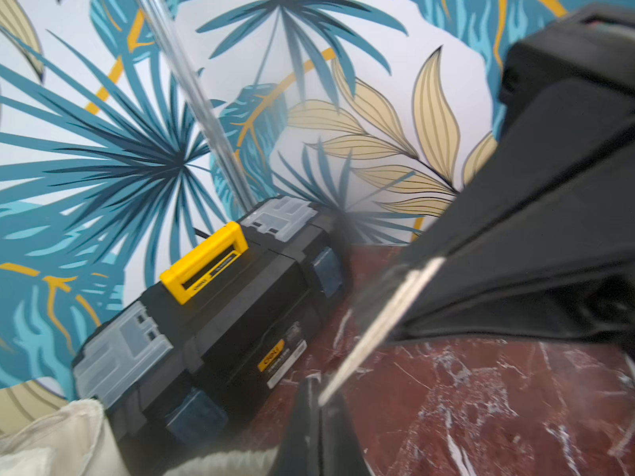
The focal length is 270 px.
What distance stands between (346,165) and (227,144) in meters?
0.31

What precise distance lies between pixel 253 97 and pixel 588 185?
616mm

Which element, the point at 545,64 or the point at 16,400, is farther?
the point at 16,400

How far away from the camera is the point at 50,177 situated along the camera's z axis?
39.5 centimetres

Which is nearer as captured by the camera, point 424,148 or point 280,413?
point 280,413

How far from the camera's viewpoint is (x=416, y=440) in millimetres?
343

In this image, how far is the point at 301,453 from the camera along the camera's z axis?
6.1 cm

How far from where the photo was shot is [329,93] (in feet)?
1.68

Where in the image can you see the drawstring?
(381,329)

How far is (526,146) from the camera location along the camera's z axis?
0.07 meters

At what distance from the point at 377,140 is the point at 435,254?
0.51 metres

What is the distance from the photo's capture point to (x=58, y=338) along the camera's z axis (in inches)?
15.81

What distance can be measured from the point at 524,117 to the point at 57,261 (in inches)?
22.08

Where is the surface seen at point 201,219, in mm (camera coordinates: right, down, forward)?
(-280, -41, 639)

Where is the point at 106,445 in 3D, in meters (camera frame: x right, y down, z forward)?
(-0.204, 0.188, 0.258)

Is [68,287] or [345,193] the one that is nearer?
[68,287]

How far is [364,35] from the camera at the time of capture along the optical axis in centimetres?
43.7

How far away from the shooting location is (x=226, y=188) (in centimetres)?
71.3
